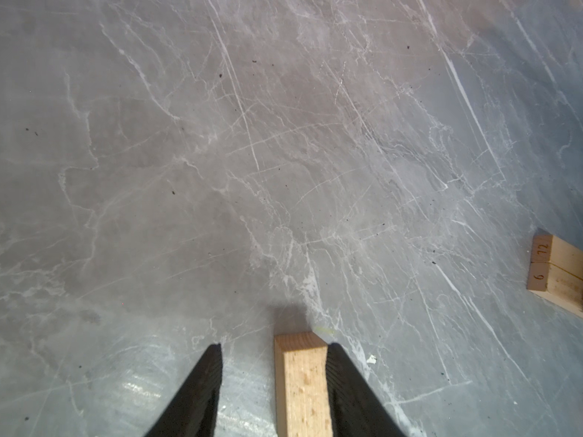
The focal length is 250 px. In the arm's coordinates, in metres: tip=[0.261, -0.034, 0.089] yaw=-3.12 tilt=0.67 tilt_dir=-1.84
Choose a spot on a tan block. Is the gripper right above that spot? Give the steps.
Tan block: at (304, 425)
Where the gripper would land: (246, 317)
Error right in the image ≈ 0.031 m
Error up in the image ≈ -0.052 m
Image right, in the arm's axes = (cos(yaw), sin(yaw)) = (cos(-3.12), sin(-3.12)) = (-1.000, -0.022)
Image up, in the arm's axes = (-sin(yaw), cos(yaw)) = (0.022, -1.000)
Move = error right × image right + error up × image up = 0.031 × (-1.000, -0.022) + (-0.052) × (0.022, -1.000) = (-0.032, 0.051) m
Goal = tip + move = (0.261, -0.034) + (-0.032, 0.051) = (0.229, 0.017) m
Distance to move = √((-0.032)² + 0.051²) = 0.060 m
Lined up (within 0.02 m)? 0.060 ≥ 0.02, so no
